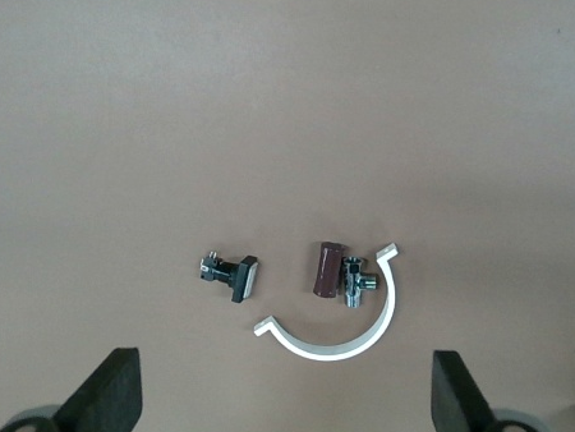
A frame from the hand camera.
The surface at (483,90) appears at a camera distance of 543 mm.
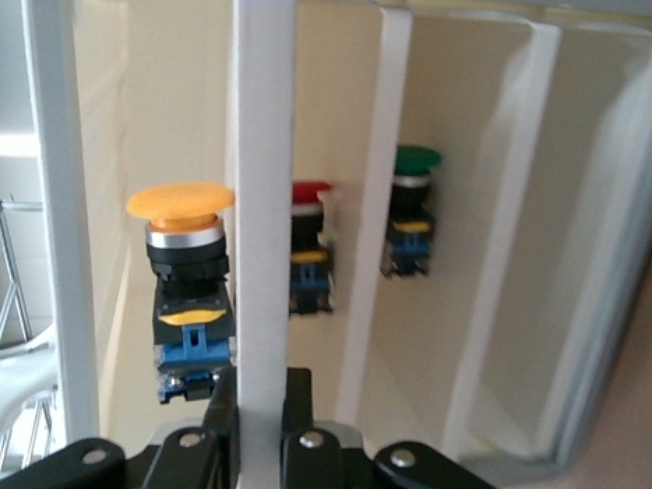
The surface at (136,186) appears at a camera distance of 350 mm.
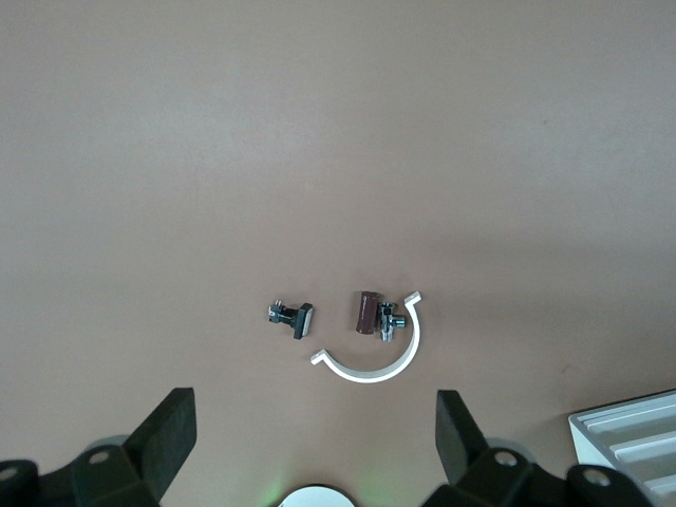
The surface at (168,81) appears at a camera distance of 586 mm.
